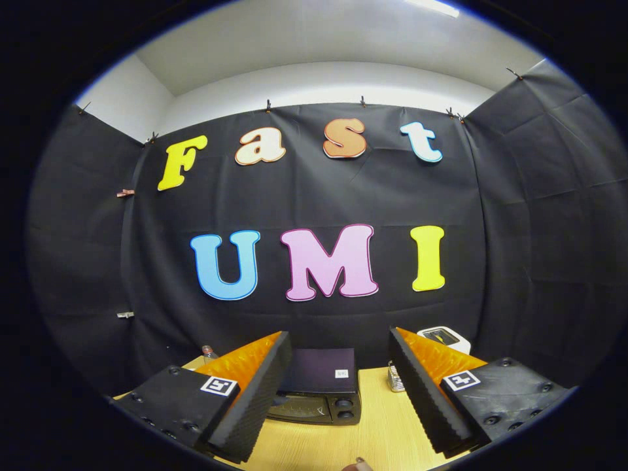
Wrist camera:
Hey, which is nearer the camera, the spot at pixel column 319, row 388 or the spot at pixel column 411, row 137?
The spot at pixel column 319, row 388.
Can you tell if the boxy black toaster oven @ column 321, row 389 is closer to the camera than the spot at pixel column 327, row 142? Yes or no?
Yes.
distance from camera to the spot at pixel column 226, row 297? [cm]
Roughly 82.9 centimeters.
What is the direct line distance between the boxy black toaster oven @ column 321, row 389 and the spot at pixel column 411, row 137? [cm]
Roughly 129.8 centimeters.
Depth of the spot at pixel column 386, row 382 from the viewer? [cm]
Roughly 50.8 centimeters.
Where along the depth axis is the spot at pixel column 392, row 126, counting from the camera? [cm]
Roughly 100.1 centimeters.
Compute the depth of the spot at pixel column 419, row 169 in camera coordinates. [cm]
Roughly 93.7 centimeters.
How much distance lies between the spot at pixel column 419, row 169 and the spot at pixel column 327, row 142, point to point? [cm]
Roughly 48.8 centimeters.
